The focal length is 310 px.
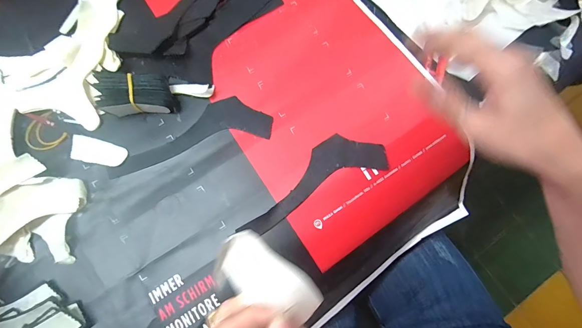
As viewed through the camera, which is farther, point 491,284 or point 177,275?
point 491,284

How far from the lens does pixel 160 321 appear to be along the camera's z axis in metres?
0.31

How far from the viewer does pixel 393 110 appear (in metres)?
0.35

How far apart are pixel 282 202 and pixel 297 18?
0.23m

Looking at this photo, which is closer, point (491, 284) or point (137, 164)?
point (137, 164)

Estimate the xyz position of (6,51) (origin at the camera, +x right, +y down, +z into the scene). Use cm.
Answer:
(-34.7, -13.7, 37.7)

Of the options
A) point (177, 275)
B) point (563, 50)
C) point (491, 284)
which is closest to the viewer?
point (177, 275)

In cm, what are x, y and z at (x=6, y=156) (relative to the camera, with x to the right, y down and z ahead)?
(-30.8, -0.8, 33.4)

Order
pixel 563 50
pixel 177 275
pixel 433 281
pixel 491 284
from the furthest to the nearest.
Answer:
pixel 491 284 > pixel 433 281 > pixel 563 50 > pixel 177 275

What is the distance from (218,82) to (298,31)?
12.0 cm

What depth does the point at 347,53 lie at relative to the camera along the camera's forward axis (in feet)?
1.23

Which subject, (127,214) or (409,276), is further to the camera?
(409,276)

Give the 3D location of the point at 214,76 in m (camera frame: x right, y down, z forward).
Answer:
(-0.091, -0.104, 0.369)

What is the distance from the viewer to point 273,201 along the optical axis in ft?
1.09

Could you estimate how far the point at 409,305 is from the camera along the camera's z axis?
1.457 ft

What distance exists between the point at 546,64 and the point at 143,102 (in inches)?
18.53

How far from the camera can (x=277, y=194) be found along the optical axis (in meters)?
0.34

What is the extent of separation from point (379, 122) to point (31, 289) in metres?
0.41

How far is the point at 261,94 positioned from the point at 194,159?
4.27 inches

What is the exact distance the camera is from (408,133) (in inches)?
13.61

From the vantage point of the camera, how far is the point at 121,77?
1.099 ft

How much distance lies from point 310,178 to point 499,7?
0.32 m

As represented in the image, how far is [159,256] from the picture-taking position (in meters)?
0.33
